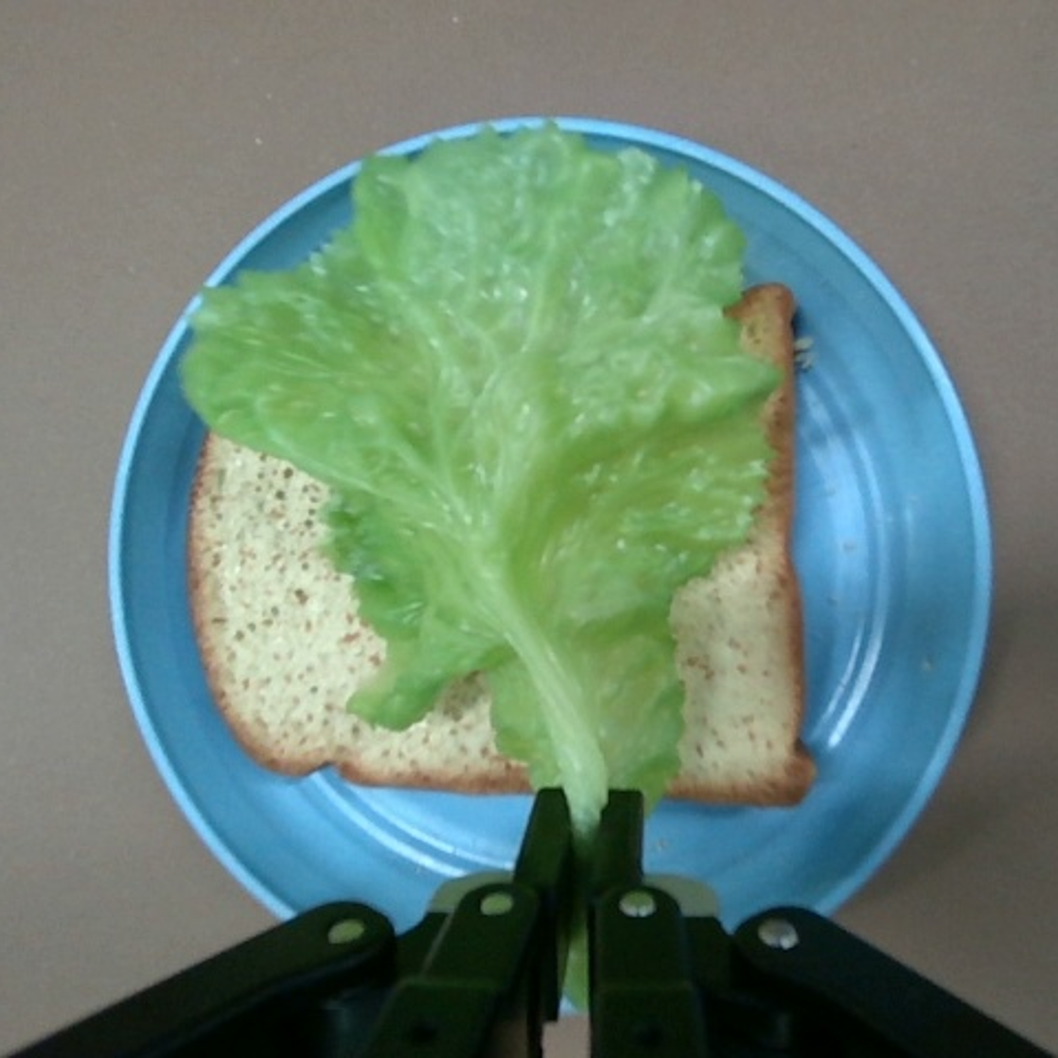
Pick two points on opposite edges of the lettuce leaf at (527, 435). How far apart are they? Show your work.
Physical size ≈ 12.5 cm
Edges: (381, 158), (681, 727)
Size in pixels = sqrt((681 - 381)^2 + (727 - 158)^2) = 643 px
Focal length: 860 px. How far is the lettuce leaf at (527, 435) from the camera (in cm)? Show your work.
Distance from the camera = focal length * physical size / size in pixels = 860 * 12.5 / 643 = 16.7 cm
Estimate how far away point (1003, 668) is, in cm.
20.8
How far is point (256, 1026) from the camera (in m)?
0.10
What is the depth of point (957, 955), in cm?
21.0
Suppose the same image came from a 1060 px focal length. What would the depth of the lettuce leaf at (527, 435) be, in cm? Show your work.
Distance from the camera = focal length * physical size / size in pixels = 1060 * 12.5 / 643 = 20.6 cm
